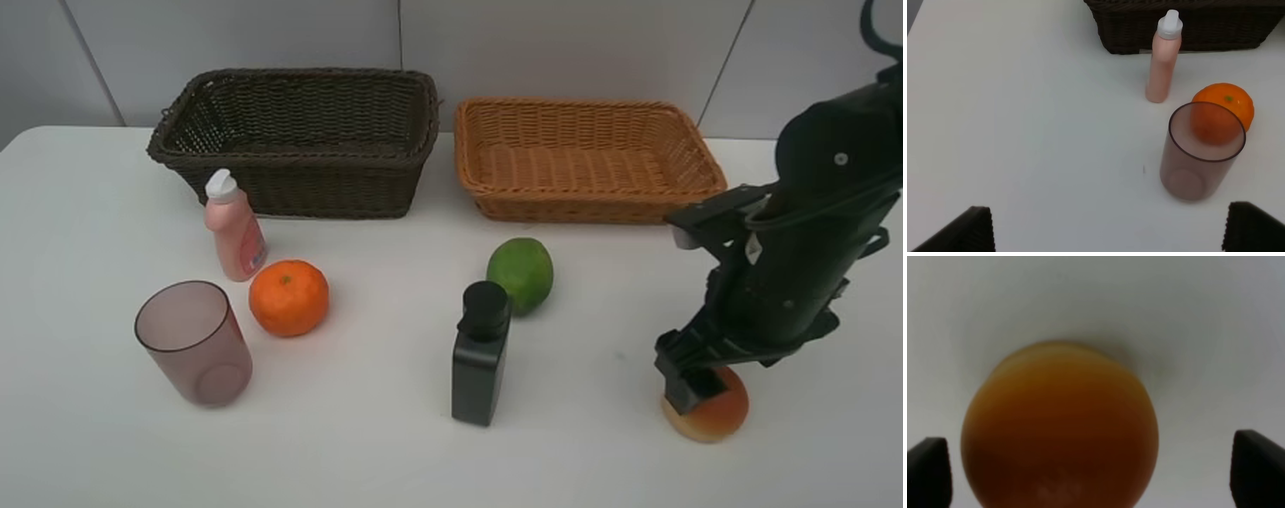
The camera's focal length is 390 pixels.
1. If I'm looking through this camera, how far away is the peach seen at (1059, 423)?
The depth is 12.1 cm.
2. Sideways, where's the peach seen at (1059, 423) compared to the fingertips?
Maybe 1.0 cm left.
